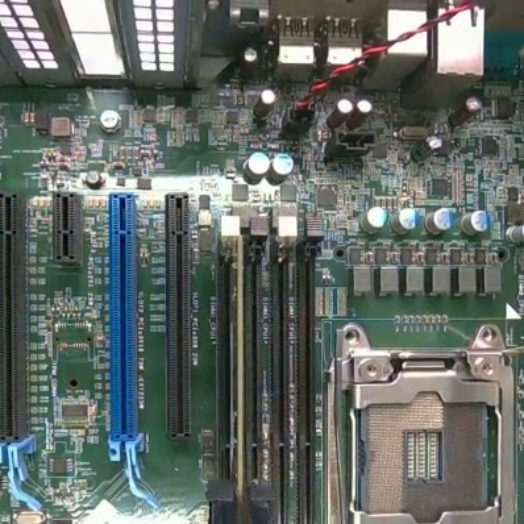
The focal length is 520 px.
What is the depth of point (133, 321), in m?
0.194
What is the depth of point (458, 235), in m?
0.204
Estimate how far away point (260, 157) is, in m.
0.192
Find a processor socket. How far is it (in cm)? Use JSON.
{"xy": [424, 415], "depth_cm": 20.1}
